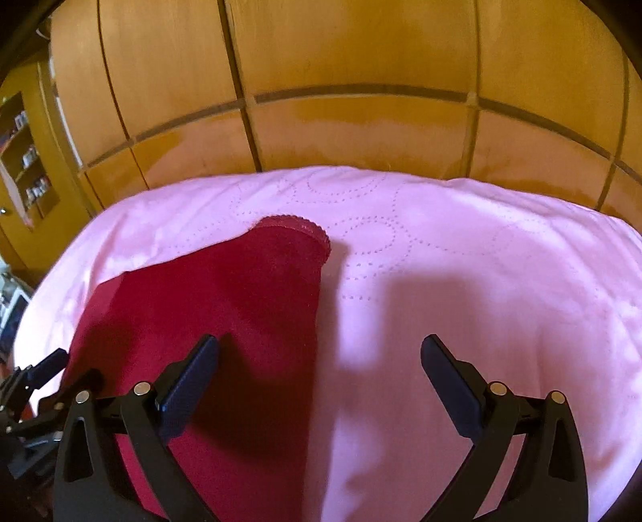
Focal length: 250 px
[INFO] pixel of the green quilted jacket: Not visible.
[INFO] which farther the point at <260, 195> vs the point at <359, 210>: point at <260, 195>
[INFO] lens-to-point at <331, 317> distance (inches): 8
